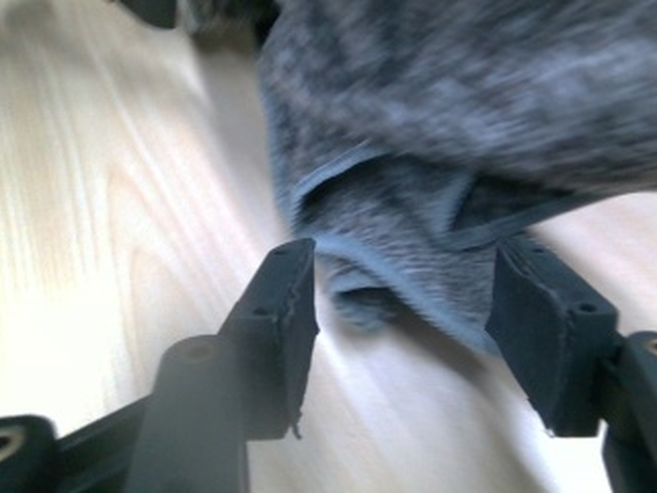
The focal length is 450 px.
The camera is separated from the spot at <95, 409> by 133 millimeters.
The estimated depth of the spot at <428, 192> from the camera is 105 millimeters.
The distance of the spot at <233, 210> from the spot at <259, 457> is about 82 millimeters.
